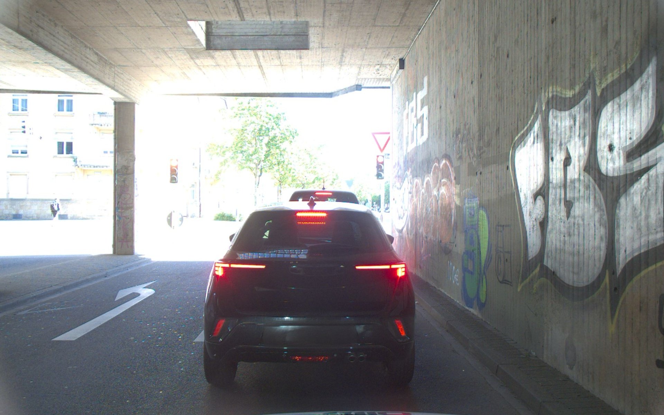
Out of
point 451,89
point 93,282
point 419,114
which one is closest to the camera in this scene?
point 451,89

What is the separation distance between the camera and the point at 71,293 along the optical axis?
9.36 meters

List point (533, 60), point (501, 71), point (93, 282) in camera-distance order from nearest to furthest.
point (533, 60) < point (501, 71) < point (93, 282)

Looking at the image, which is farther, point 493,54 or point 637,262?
point 493,54

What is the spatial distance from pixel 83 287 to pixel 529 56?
835cm

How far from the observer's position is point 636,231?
3.89 meters

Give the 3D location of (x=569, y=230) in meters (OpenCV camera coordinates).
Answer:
(2.07, 0.22, 4.97)

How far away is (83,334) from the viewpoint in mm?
6550

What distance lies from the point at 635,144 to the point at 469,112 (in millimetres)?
4167

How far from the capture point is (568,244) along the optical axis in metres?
4.92

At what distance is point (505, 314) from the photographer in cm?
650

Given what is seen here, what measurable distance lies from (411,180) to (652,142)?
906 centimetres

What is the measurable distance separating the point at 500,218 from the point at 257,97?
40.1ft

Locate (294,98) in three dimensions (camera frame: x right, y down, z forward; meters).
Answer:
(-1.37, -3.19, 17.67)

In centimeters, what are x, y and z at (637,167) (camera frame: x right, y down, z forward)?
(208, -24, 387)

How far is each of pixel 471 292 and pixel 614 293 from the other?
3.86m

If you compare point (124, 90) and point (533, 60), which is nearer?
point (533, 60)

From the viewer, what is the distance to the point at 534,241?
18.4 feet

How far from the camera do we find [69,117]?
4689 cm

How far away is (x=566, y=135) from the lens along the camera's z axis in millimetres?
5003

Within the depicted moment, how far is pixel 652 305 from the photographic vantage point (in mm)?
3721

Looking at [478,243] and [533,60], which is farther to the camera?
[478,243]

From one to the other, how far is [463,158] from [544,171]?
111 inches
